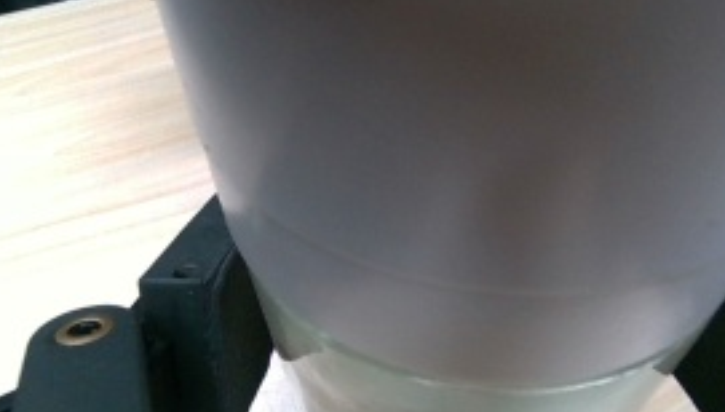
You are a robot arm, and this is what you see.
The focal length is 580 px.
Work out which of the jar at x=482, y=309 and the spot at x=127, y=284 is closer to the camera.
Answer:
It's the jar at x=482, y=309.
The spot at x=616, y=367 is how far from the camera in mm?
Answer:
The spot at x=616, y=367 sits about 67 mm away.
Say how far the spot at x=127, y=284 is from the jar at x=482, y=309. In mm, please.
Answer:
211 mm or so.
Work out how far the spot at x=702, y=255 is from the camera's viewpoint. In mm, please.
Answer:
Close to 55 mm.
Report the depth value at the spot at x=533, y=351. In mm, please.
Answer:
62 mm or so.
How far back from the lens is the spot at x=632, y=335 in mm?
Answer:
Approximately 63 mm.
What is the depth value of the spot at x=456, y=242 in mm?
Answer:
It's roughly 52 mm from the lens.
